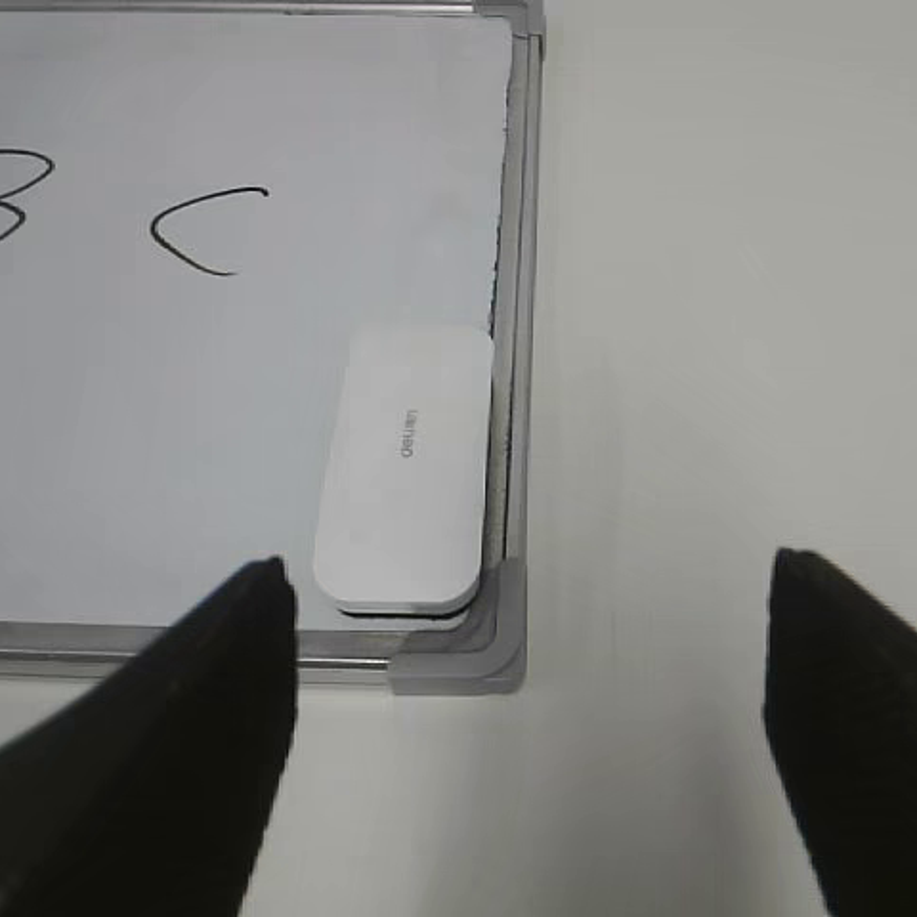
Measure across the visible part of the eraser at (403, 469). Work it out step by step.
Actual size ≈ 6.2 cm
Edge pixels: (328, 463), (486, 476)
Size in the image = sqrt((486 - 328)^2 + (476 - 463)^2) = 159 px
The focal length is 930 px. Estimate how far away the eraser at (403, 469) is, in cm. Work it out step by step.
Distance from the camera = focal length * actual size / size in the image = 930 * 6.2 / 159 = 36.3 cm
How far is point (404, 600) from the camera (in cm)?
32.4
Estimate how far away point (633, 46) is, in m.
0.583
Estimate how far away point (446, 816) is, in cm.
30.8
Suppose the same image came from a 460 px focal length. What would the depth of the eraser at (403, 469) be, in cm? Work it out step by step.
Distance from the camera = focal length * actual size / size in the image = 460 * 6.2 / 159 = 17.9 cm
